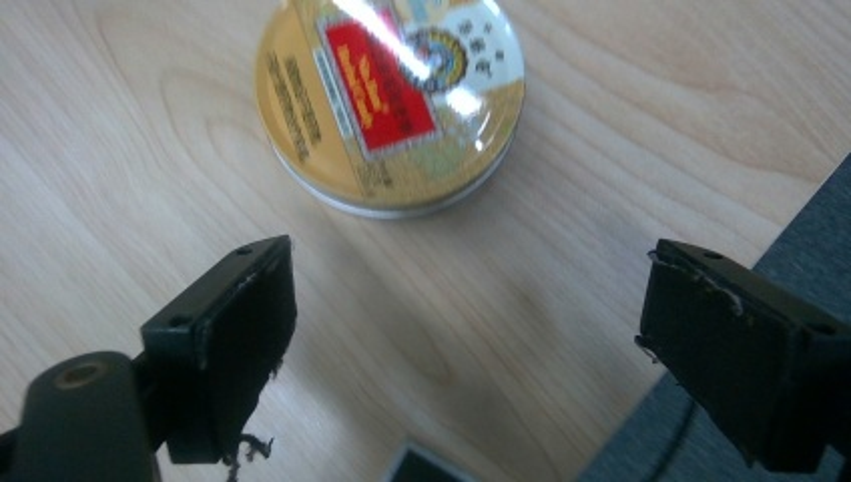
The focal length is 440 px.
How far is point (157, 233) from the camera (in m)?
0.125
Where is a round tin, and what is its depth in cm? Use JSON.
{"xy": [392, 87], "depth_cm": 11.3}
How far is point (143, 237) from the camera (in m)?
0.125
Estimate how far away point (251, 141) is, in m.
0.131
